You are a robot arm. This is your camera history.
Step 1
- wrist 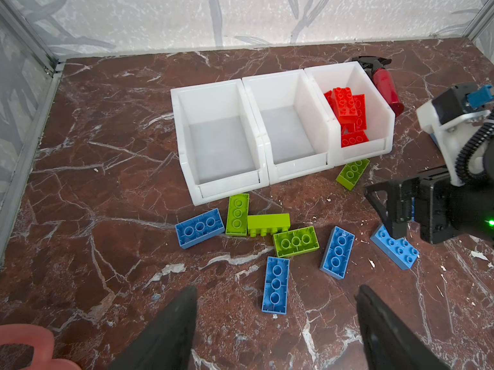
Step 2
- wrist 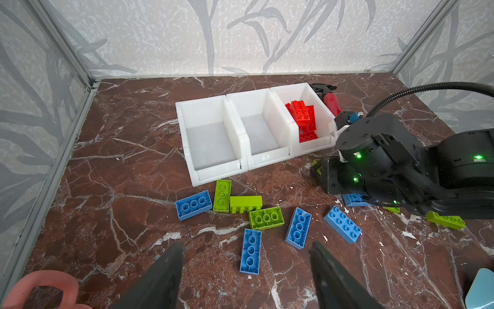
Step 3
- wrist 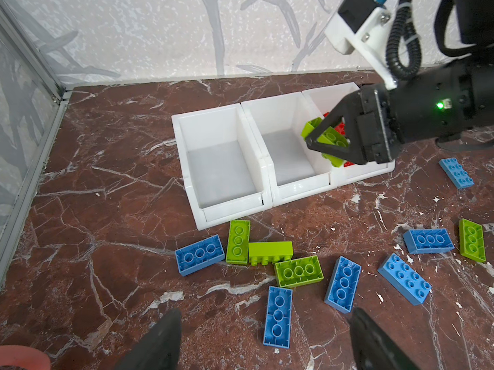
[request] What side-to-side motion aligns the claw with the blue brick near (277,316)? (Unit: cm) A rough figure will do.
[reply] 2 right
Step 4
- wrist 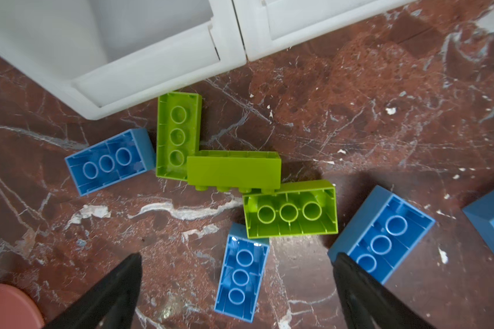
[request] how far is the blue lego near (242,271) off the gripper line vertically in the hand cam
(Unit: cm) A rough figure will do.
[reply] 6 down
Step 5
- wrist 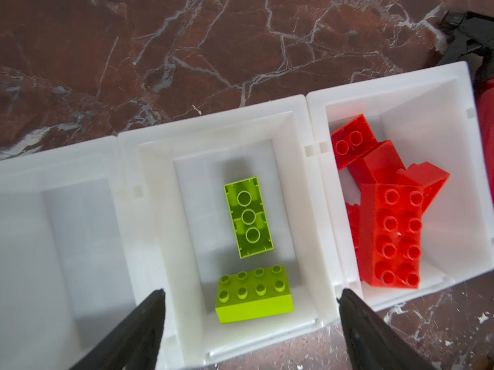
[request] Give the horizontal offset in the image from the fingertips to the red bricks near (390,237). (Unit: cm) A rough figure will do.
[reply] 9 right
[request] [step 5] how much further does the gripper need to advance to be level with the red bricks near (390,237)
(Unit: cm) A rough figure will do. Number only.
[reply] 4
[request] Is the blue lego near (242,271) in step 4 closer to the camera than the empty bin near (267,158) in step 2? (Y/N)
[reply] Y.
